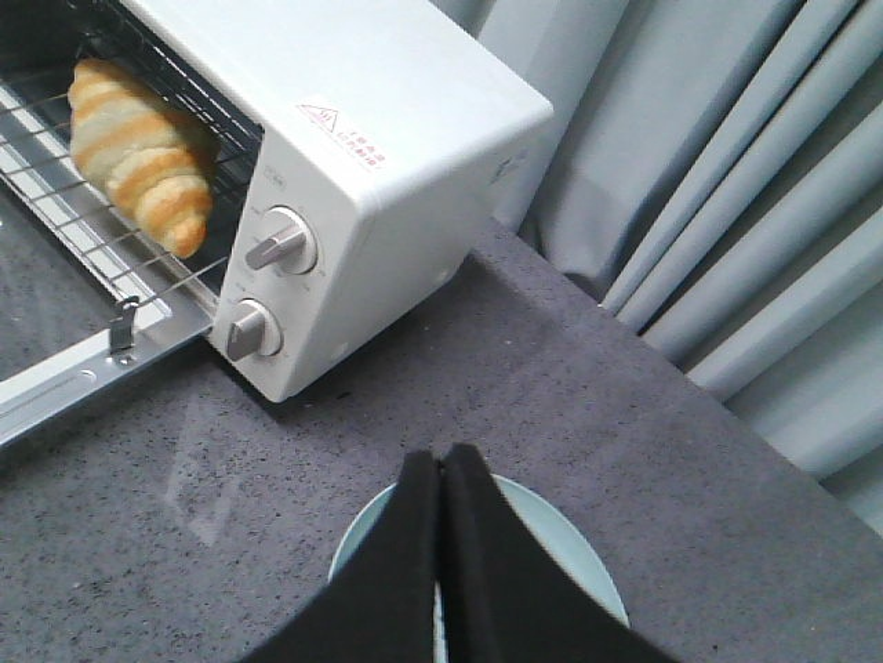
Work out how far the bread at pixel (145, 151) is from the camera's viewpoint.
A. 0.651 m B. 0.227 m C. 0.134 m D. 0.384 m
D

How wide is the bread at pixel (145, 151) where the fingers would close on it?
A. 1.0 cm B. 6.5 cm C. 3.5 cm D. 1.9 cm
B

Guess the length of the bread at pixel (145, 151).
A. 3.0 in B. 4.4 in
B

